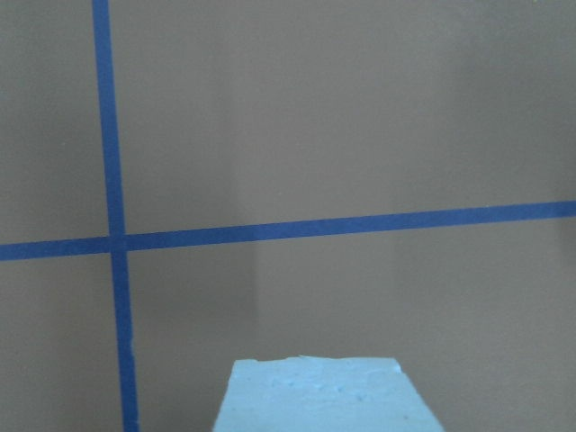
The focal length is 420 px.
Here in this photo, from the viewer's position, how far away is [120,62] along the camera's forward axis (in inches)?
10.10

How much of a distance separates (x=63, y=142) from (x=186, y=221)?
9.0 centimetres

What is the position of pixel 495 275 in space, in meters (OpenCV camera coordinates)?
(0.131, 0.037, 0.264)

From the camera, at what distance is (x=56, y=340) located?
258 mm

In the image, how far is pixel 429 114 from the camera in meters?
0.261

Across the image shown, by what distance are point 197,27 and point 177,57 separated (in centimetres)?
2.2

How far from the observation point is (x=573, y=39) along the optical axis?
26.2 cm

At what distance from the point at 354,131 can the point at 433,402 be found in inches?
7.01

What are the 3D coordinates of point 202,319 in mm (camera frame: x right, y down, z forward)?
(-54, 63, 260)

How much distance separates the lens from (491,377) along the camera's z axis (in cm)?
26.5

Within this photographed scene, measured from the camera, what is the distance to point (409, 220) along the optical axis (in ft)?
0.861

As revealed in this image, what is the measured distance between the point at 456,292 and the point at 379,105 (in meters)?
0.127

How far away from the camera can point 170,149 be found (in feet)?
0.847

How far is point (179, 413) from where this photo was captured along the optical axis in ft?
0.855

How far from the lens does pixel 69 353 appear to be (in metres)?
0.259

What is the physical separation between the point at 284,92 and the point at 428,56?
3.65 inches

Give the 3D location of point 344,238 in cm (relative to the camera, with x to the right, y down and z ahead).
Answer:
(3.5, 1.3, 26.2)

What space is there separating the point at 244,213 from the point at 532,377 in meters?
0.211
